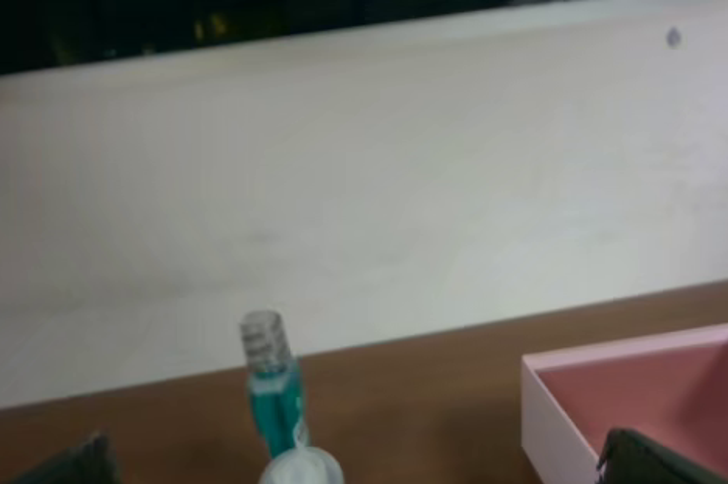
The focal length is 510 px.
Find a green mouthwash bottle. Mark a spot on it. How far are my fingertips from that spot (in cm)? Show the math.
Where the fingertips would meet: at (360, 458), depth: about 9.5 cm
Green mouthwash bottle: at (273, 379), depth: about 35.8 cm
Forward = object depth - fingertip depth = 35.8 - 9.5 = 26.3 cm
Right of the fingertips: about -6.4 cm
Down from the fingertips: about 3.6 cm
Distance = sqrt(forward^2 + right^2 + down^2) = sqrt(26.3^2 + (-6.4)^2 + 3.6^2) = 27.3 cm
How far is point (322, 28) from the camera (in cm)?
54.8
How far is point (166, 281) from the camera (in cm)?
61.7
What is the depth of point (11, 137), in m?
0.543
